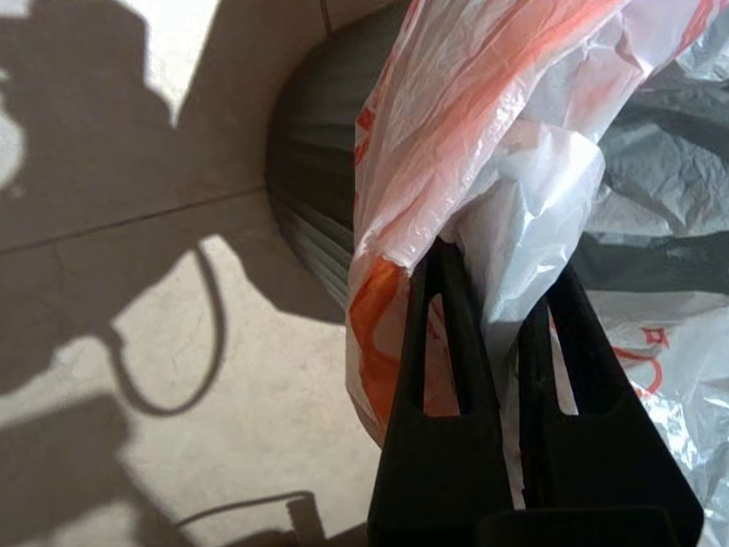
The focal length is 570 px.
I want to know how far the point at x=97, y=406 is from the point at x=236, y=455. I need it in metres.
approx 0.115 metres
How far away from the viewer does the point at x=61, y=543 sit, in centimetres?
That's 46.7 centimetres.
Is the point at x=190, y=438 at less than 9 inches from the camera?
No.
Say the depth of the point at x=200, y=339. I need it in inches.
I'd estimate 17.7 inches.
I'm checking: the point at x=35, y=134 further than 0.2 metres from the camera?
Yes.
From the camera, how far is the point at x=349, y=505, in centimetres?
The point at x=349, y=505 sits about 54.5 centimetres away.
